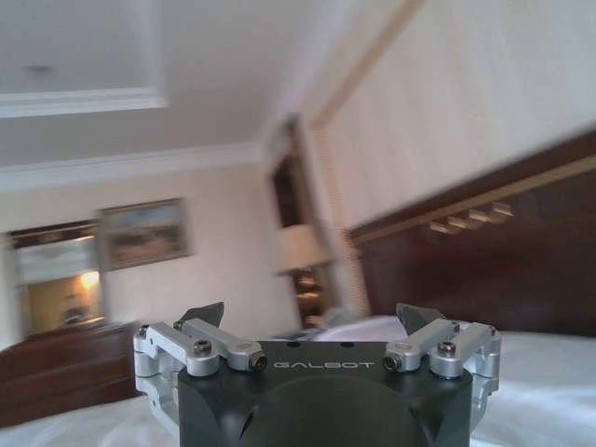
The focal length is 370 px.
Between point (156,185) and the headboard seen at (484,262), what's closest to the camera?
the headboard seen at (484,262)

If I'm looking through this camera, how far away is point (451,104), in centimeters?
about 132.9 cm

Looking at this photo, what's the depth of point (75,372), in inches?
about 107.3 in

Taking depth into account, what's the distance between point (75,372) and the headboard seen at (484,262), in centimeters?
about 289.9 cm

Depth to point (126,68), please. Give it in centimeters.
about 243.2 cm

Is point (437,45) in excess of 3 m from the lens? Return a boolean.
false

